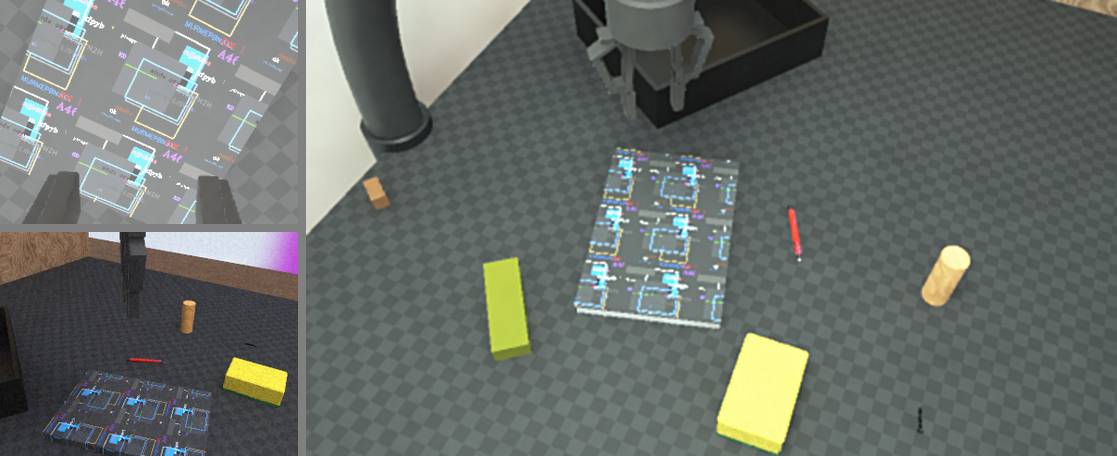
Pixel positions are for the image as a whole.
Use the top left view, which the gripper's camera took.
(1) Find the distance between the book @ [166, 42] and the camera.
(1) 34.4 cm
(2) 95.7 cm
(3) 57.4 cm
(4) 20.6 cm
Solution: (1)
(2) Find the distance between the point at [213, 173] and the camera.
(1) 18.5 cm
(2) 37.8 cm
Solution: (2)
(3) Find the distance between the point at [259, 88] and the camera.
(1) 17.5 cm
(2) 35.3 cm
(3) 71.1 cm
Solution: (2)
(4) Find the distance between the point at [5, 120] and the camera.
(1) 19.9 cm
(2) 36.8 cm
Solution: (2)
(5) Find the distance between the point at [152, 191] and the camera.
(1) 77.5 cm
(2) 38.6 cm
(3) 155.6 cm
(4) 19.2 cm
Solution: (2)
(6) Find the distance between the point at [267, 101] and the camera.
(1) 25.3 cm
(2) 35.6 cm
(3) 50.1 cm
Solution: (2)
